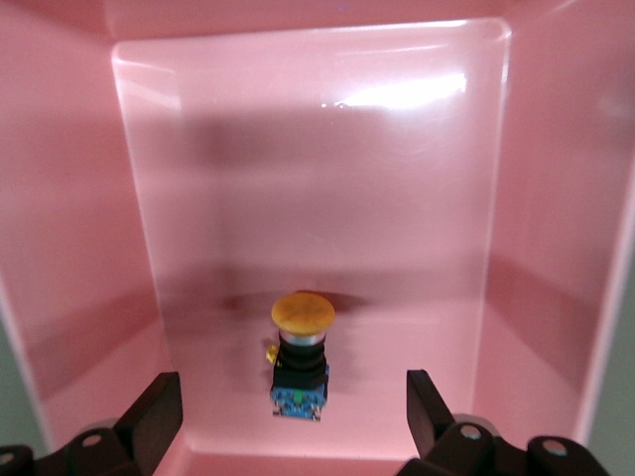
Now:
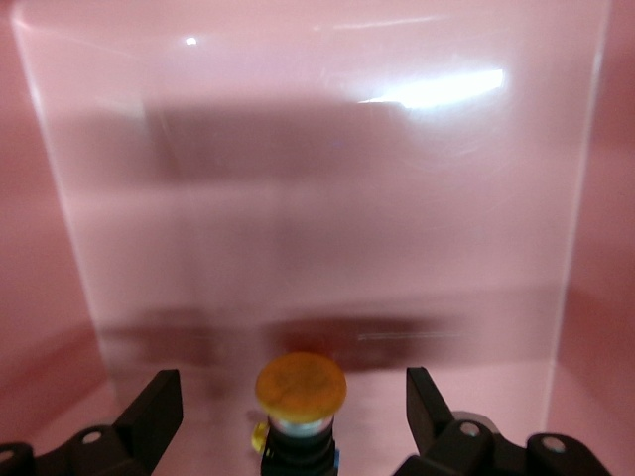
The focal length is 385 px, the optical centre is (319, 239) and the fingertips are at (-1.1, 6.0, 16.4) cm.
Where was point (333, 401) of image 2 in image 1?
[326, 320]
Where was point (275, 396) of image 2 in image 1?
[284, 316]
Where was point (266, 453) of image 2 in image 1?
[276, 364]
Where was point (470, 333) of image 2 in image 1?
[424, 283]
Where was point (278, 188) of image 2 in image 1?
[291, 173]
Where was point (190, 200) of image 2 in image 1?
[227, 181]
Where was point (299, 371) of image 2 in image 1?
[302, 302]
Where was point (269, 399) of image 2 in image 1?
[280, 318]
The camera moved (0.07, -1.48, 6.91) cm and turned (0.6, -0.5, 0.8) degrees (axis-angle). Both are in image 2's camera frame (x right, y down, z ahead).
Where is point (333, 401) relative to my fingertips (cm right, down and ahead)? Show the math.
In image 1: (326, 320)
Lens distortion: small
Corrected for the turn = (326, 320) rotated by (-0.6, 0.5, -0.8) degrees = (331, 324)
Parallax in y = 324 - 401 = -77 px
Pixels from centre = 324 - 239 = 85 px
Depth = (focal length · move down - pixels from centre · move ahead) / parallax = (385 · (-1.48) - 85 · 6.91) / (-77) = (-569.8 - 587.35) / (-77) = -1157.15 / (-77) = 15.0 cm
Right of the camera = (x - centre x) · depth / focal length = (333 - 319) · 15.0 / 385 = 0.5 cm
Down from the camera = (y - centre y) · depth / focal length = (401 - 239) · 15.0 / 385 = 6.3 cm
Offset = (right, down, depth) - fingertips = (0.5, 6.3, 15.0) - (-1.1, 6.0, 16.4) = (1.6, 0.3, -1.4) cm
Between the fingers? yes
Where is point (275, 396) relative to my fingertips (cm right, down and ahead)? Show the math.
In image 1: (284, 316)
Lens distortion: small
Corrected for the turn = (284, 316) rotated by (-0.6, 0.5, -0.8) degrees = (288, 321)
Parallax in y = 321 - 396 = -75 px
Pixels from centre = 321 - 239 = 82 px
Depth = (focal length · move down - pixels from centre · move ahead) / parallax = (385 · (-1.48) - 82 · 6.91) / (-75) = (-569.8 - 566.62) / (-75) = -1136.42 / (-75) = 15.2 cm
Right of the camera = (x - centre x) · depth / focal length = (275 - 319) · 15.2 / 385 = -1.7 cm
Down from the camera = (y - centre y) · depth / focal length = (396 - 239) · 15.2 / 385 = 6.2 cm
Offset = (right, down, depth) - fingertips = (-1.7, 6.2, 15.2) - (-1.1, 6.0, 16.4) = (-0.6, 0.2, -1.2) cm
Between the fingers? yes
